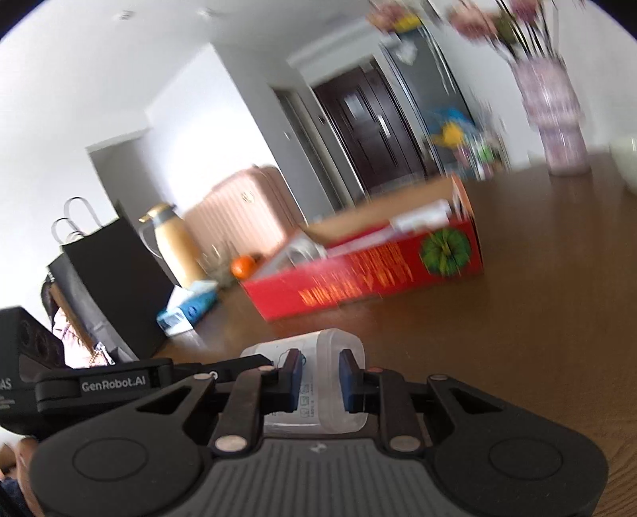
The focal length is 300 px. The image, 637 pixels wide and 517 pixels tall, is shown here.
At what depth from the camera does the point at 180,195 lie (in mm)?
3390

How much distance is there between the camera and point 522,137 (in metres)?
1.140

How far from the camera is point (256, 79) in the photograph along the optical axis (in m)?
2.824

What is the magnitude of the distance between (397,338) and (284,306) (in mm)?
194

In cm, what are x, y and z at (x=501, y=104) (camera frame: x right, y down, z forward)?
(104.6, -105.7, 122.8)

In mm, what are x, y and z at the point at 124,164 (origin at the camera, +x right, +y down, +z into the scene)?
(-2893, -1812, 3378)

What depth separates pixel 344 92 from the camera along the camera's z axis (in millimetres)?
4019

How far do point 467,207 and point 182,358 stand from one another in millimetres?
511

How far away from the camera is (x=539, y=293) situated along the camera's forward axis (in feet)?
0.741

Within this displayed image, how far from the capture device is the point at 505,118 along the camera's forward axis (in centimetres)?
128.8

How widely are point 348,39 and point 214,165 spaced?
9.528ft

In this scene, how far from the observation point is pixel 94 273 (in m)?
0.513

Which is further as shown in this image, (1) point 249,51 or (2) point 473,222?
(1) point 249,51

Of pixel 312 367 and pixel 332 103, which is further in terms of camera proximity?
pixel 332 103

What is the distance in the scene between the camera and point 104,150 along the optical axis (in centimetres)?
301.6

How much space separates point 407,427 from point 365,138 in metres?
5.001

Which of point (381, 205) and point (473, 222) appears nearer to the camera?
point (473, 222)

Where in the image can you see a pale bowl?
(627, 167)
